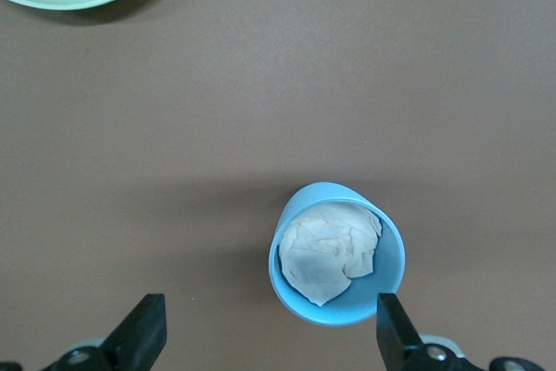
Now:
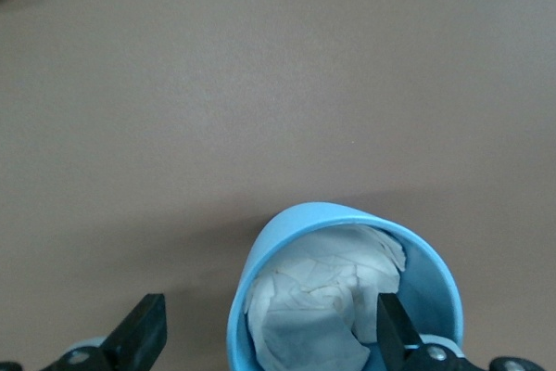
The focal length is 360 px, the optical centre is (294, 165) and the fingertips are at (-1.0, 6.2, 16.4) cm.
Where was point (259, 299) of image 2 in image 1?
[287, 238]
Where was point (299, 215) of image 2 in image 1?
[318, 191]
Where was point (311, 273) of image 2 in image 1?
[321, 228]
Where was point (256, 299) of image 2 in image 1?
[285, 238]
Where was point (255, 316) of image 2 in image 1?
[283, 249]
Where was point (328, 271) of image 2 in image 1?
[332, 229]
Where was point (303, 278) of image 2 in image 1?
[315, 231]
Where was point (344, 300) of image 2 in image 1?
[340, 249]
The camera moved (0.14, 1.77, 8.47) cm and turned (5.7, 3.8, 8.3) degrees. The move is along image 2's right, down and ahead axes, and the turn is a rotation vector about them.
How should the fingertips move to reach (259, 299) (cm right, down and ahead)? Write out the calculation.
Same point in image 1: (287, 238)
Lens distortion: small
With the camera's turn undone = (287, 238) rotated by (-5.7, -3.8, -8.3) degrees = (276, 278)
Parallax in y = 278 - 299 = -21 px
Pixels from centre = 278 - 165 = 113 px
Depth = (focal length × move down - pixels from centre × move ahead) / parallax = (360 × 1.77 - 113 × 8.47) / (-21) = (637.2 - 957.11) / (-21) = -319.91 / (-21) = 15.2 cm
Right of the camera = (x - centre x) × depth / focal length = (259 - 294) × 15.2 / 360 = -1.5 cm
Down from the camera = (y - centre y) × depth / focal length = (299 - 165) × 15.2 / 360 = 5.7 cm
From the fingertips = (right, down, depth) - fingertips = (-1.5, 5.7, 15.2) - (-1.0, 6.2, 16.4) = (-0.5, -0.5, -1.2) cm
Would closing now pinch that exact spot? yes
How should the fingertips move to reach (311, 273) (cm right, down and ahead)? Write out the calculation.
Same point in image 1: (321, 228)
Lens distortion: small
With the camera's turn undone = (321, 228) rotated by (-5.7, -3.8, -8.3) degrees = (309, 262)
Parallax in y = 262 - 273 = -11 px
Pixels from centre = 262 - 165 = 97 px
Depth = (focal length × move down - pixels from centre × move ahead) / parallax = (360 × 1.77 - 97 × 8.47) / (-11) = (637.2 - 821.59) / (-11) = -184.39 / (-11) = 16.8 cm
Right of the camera = (x - centre x) × depth / focal length = (311 - 294) × 16.8 / 360 = 0.8 cm
Down from the camera = (y - centre y) × depth / focal length = (273 - 165) × 16.8 / 360 = 5.0 cm
From the fingertips = (right, down, depth) - fingertips = (0.8, 5.0, 16.8) - (-1.0, 6.2, 16.4) = (1.8, -1.2, 0.4) cm
Would closing now pinch that exact spot? maybe
